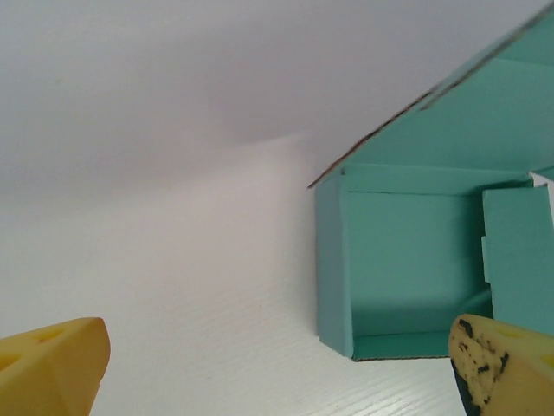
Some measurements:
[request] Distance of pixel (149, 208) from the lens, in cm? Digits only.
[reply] 21.0
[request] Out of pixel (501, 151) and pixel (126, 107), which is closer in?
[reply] pixel (501, 151)
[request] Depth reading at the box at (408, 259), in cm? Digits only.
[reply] 24.3
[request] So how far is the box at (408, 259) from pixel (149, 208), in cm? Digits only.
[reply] 18.0
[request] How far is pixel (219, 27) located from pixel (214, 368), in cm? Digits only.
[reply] 22.7
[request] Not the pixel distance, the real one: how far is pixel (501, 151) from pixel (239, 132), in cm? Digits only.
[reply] 15.6
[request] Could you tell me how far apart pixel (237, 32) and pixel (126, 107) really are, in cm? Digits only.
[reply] 9.4
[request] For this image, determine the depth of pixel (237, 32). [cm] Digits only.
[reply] 24.0
